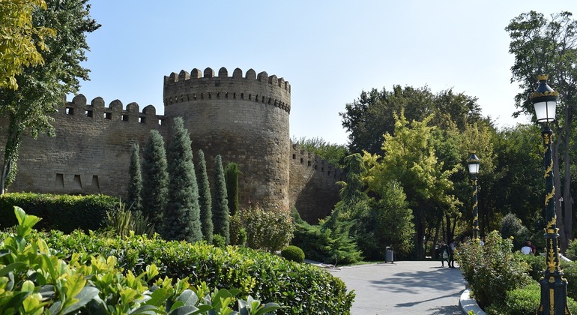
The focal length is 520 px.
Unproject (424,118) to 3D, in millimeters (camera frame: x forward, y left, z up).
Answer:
(32188, -8396, 2382)

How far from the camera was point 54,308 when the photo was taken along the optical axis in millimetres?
2061

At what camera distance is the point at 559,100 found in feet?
92.1

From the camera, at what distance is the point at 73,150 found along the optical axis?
2303cm

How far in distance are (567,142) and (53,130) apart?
80.8 feet

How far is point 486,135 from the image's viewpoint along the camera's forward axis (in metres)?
33.7

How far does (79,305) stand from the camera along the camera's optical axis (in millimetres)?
2084

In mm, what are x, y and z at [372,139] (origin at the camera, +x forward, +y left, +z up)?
(37531, -6014, 1268)

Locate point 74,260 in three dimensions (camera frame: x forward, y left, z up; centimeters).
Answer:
(315, 129, -62)

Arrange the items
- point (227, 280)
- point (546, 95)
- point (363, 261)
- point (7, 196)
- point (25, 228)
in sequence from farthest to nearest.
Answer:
point (363, 261) > point (7, 196) > point (546, 95) > point (227, 280) > point (25, 228)

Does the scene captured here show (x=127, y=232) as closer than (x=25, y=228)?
No

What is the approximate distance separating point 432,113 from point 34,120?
2526 centimetres

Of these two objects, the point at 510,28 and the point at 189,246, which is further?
the point at 510,28

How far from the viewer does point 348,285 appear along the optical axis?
15.5 m

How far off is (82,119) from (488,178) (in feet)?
79.5

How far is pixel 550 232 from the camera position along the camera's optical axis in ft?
26.6

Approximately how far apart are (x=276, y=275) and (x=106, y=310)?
4.76 metres

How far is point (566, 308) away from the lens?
7.79 meters

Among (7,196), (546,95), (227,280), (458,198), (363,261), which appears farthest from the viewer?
(458,198)

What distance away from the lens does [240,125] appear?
1013 inches

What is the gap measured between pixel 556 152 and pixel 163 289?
28102 mm

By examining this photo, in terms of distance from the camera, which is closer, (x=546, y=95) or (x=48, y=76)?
(x=546, y=95)

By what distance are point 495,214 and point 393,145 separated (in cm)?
1131
